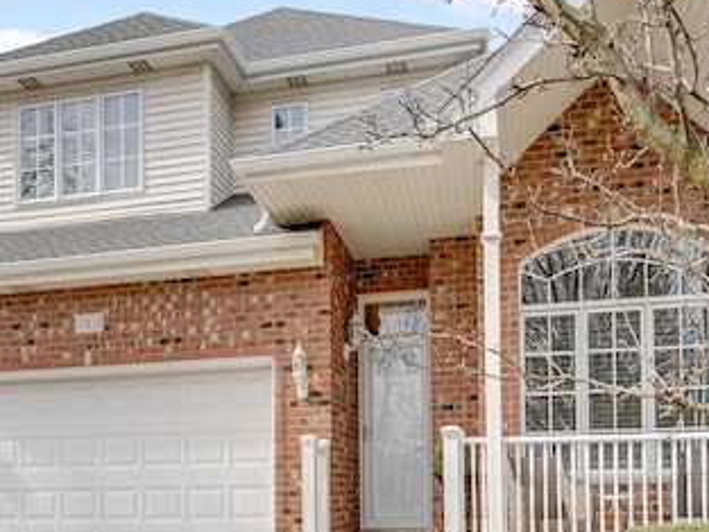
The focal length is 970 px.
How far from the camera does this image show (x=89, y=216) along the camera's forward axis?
11.5 metres

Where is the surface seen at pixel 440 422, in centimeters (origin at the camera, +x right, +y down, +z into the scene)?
(86, 156, 970)

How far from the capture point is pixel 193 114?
447 inches

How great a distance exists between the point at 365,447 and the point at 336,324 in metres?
1.65

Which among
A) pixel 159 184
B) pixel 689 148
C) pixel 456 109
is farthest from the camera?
pixel 159 184

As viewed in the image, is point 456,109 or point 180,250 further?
point 180,250

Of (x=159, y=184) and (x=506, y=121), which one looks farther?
(x=159, y=184)

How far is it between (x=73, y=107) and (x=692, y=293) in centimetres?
741

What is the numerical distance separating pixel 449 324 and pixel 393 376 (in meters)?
1.14

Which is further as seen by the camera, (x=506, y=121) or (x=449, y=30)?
(x=449, y=30)

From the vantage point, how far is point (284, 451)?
9345 millimetres

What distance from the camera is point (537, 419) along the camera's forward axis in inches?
356

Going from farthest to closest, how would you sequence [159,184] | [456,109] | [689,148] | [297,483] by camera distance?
[159,184] > [297,483] > [456,109] > [689,148]

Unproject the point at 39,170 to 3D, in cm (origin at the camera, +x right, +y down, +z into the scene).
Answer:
(-384, -116, 1182)

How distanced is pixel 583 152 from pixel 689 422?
258cm

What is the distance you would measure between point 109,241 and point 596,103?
5123 millimetres

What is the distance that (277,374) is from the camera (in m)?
9.50

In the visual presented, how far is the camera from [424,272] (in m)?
10.5

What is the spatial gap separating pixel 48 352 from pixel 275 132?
3.85 meters

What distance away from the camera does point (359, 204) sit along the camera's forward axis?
893 cm

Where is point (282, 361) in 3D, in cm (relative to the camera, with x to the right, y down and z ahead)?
(-71, 93, 949)

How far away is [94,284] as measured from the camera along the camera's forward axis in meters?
10.1

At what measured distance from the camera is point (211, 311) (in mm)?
9796
